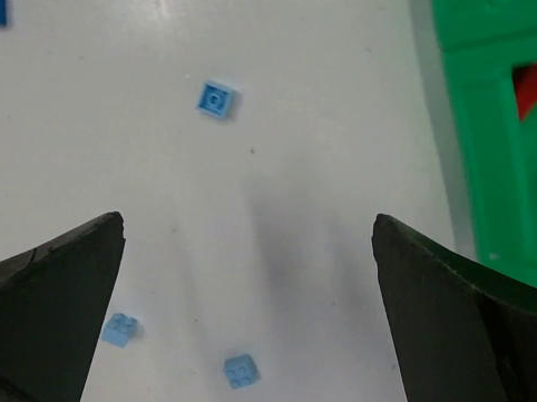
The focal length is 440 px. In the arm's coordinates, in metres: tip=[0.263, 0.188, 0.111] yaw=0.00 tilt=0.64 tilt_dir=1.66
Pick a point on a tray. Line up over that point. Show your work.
Tray: at (504, 166)
Where the gripper would land: (267, 159)
Error right in the image ≈ 0.110 m
Error up in the image ≈ 0.007 m
Image right, in the arm's axes = (cos(yaw), sin(yaw)) = (cos(0.00), sin(0.00)) = (1.000, 0.000)
Image up, in the arm's axes = (-sin(yaw), cos(yaw)) = (0.000, 1.000)
Move = error right × image right + error up × image up = 0.110 × (1.000, 0.000) + 0.007 × (0.000, 1.000) = (0.110, 0.007) m
Goal = tip + move = (0.263, 0.188) + (0.110, 0.007) = (0.373, 0.195) m
Distance to move = √(0.110² + 0.007²) = 0.110 m
Already lined up (within 0.02 m)? 0.110 ≥ 0.02, so no
